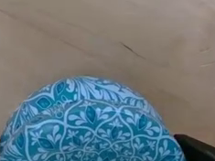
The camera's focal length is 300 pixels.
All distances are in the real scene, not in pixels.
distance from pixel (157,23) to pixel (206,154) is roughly 5.1 centimetres
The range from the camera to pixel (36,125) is 7.9 centimetres.
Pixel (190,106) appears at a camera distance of 13.4 centimetres.
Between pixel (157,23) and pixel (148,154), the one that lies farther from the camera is pixel (157,23).
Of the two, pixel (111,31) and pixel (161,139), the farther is pixel (111,31).
